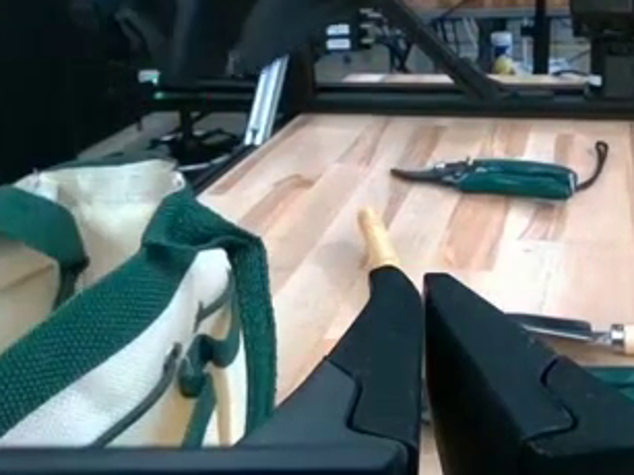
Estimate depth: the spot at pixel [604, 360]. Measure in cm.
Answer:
The depth is 35.1 centimeters.
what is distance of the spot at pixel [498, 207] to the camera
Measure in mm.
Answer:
I'd say 531 millimeters.
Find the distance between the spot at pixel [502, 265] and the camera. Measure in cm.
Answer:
Somewhere near 45.3 centimeters.
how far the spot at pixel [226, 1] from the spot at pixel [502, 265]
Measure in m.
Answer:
The distance is about 0.258 meters.
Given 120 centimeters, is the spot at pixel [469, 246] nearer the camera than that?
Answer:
yep
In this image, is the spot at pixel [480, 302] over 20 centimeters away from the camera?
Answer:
nope
